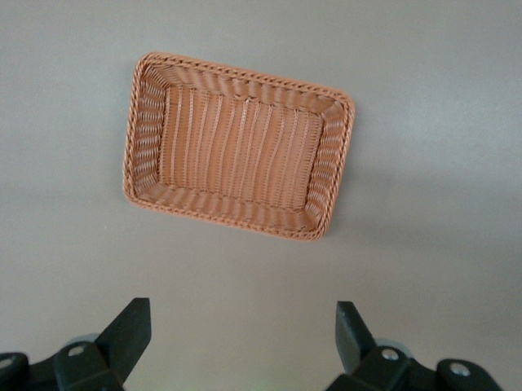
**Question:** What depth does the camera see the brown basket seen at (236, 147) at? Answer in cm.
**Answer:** I'd estimate 55.7 centimeters.

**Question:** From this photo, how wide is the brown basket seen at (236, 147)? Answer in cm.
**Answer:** Something like 24.3 centimeters.

